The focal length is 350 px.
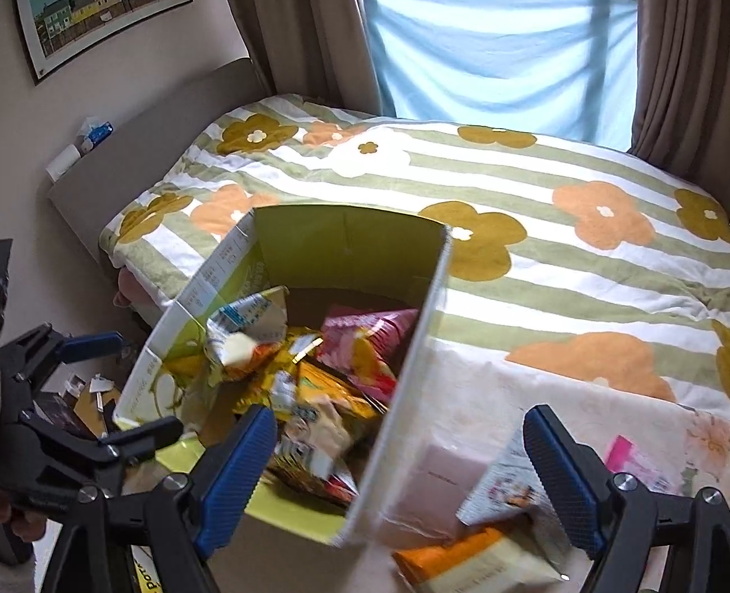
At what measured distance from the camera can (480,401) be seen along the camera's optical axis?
32.6cm

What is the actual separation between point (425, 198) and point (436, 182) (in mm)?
80

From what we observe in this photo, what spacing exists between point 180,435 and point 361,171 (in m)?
0.93

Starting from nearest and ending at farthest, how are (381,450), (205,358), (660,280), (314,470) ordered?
(381,450), (314,470), (205,358), (660,280)

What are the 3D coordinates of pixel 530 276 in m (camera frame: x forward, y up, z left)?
(0.635, 0.043, -0.328)

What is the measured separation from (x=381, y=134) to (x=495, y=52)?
58.8 cm

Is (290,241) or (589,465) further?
(290,241)

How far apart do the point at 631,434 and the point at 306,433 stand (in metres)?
0.32

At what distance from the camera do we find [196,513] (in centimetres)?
6.4

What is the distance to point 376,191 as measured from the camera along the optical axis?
0.90 metres

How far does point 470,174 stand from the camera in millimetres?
881

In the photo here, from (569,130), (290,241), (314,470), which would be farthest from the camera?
(569,130)

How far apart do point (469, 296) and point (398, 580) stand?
1.639 feet

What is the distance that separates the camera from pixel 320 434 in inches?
9.94

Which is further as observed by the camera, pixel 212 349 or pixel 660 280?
pixel 660 280

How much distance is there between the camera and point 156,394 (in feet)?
0.99

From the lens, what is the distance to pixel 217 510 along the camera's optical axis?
6.8cm

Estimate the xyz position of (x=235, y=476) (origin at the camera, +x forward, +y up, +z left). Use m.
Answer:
(0.081, -0.049, 0.037)

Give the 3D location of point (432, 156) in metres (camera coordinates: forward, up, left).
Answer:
(0.963, 0.421, -0.193)

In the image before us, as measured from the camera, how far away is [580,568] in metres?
0.19

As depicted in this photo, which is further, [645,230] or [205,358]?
[645,230]

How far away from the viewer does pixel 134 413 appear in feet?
0.90

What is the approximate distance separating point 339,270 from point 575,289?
1.537 ft
